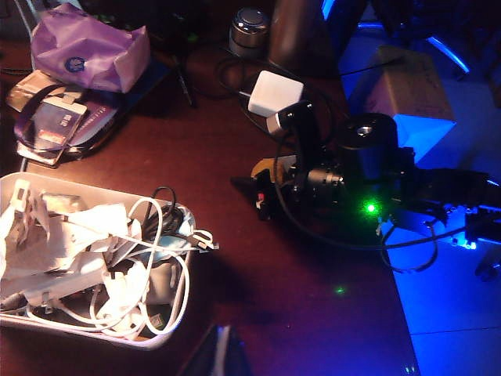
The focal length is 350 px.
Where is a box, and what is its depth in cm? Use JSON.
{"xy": [402, 89], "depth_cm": 64.0}
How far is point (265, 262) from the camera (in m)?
0.483
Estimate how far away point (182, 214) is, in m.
0.402
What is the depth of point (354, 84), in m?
0.764
